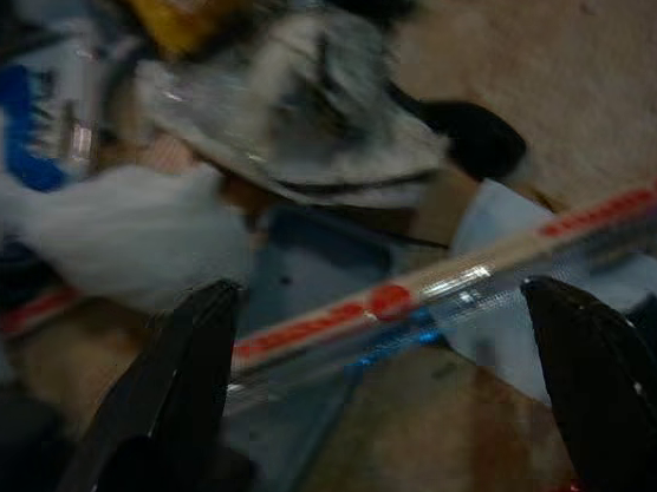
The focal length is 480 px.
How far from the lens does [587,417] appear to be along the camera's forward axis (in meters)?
0.08

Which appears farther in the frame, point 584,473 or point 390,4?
point 390,4

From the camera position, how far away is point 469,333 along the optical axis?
0.448 feet

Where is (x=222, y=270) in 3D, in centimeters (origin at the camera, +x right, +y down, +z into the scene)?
(-3.1, 0.7, 14.2)

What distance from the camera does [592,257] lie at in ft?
0.45

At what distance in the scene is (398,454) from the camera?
131mm

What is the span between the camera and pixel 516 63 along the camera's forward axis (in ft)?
0.56

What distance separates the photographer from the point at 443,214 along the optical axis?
0.507ft

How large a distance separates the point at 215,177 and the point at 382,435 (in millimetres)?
89

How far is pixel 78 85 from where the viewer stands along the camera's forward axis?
7.50 inches

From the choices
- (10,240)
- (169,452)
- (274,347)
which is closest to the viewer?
(169,452)

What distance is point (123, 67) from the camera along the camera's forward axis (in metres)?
0.20

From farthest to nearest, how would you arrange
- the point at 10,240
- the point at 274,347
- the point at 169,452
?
1. the point at 10,240
2. the point at 274,347
3. the point at 169,452

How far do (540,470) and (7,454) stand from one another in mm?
133

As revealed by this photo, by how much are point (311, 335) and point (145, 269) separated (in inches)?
1.92

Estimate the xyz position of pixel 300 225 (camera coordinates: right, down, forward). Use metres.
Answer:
(-0.009, -0.007, 0.155)

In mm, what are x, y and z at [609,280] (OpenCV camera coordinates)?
(81, 10, 135)

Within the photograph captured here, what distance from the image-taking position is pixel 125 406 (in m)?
0.07

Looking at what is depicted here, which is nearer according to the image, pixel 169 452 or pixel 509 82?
pixel 169 452

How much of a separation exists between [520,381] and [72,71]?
0.20m

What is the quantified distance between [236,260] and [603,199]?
4.28 inches

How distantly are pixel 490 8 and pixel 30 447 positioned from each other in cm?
20.6
